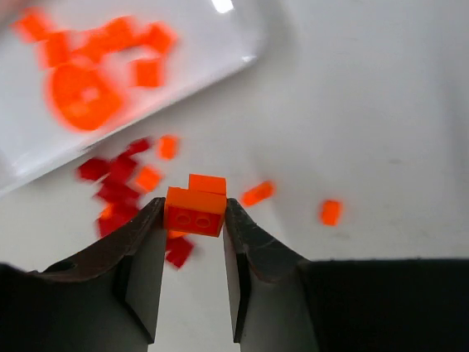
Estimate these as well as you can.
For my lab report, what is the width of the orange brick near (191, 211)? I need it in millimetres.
22 millimeters

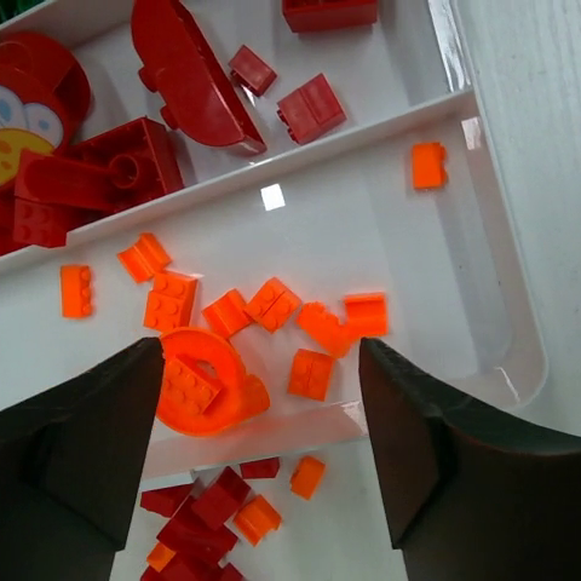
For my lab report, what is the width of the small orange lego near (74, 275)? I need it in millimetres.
14 millimeters

